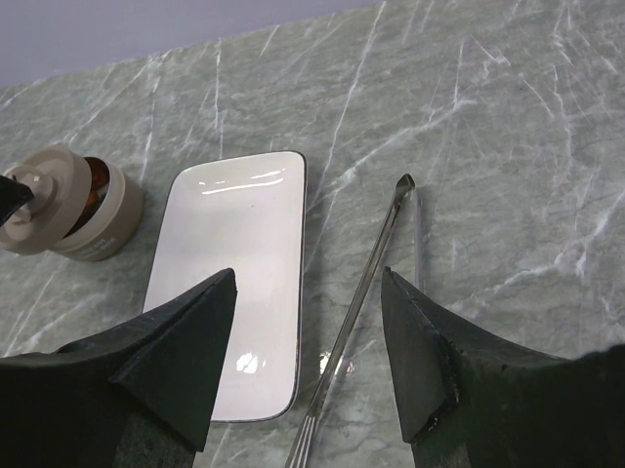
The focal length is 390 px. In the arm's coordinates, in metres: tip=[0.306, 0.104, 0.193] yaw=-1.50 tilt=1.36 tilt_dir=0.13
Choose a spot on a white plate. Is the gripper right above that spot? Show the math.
White plate: at (235, 210)
Where the gripper would land: (382, 358)
Offset right in the picture ≈ -0.140 m
Offset up in the picture ≈ 0.153 m
Picture right, in the arm's axes = (cos(yaw), sin(yaw)) = (cos(-1.50), sin(-1.50)) = (0.071, -0.997)
Picture up, in the arm's axes = (-sin(yaw), cos(yaw)) = (0.997, 0.071)
Move = offset right * picture right + offset up * picture up = -0.140 * (0.071, -0.997) + 0.153 * (0.997, 0.071) = (0.143, 0.150) m
Goal = tip + move = (0.306, 0.104) + (0.143, 0.150) = (0.449, 0.254) m
Distance to move = sqrt(0.143^2 + 0.150^2) = 0.207 m
Lined up (within 0.02 m)? 0.207 >= 0.02, so no
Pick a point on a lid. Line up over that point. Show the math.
Lid: at (57, 175)
Where the gripper would land: (382, 358)
Offset right in the picture ≈ -0.304 m
Offset up in the picture ≈ 0.178 m
Picture right, in the arm's axes = (cos(yaw), sin(yaw)) = (cos(-1.50), sin(-1.50)) = (0.071, -0.997)
Picture up, in the arm's axes = (-sin(yaw), cos(yaw)) = (0.997, 0.071)
Move = offset right * picture right + offset up * picture up = -0.304 * (0.071, -0.997) + 0.178 * (0.997, 0.071) = (0.156, 0.316) m
Goal = tip + move = (0.306, 0.104) + (0.156, 0.316) = (0.462, 0.420) m
Distance to move = sqrt(0.156^2 + 0.316^2) = 0.352 m
Lined up before moving (within 0.02 m)? 0.352 >= 0.02, so no
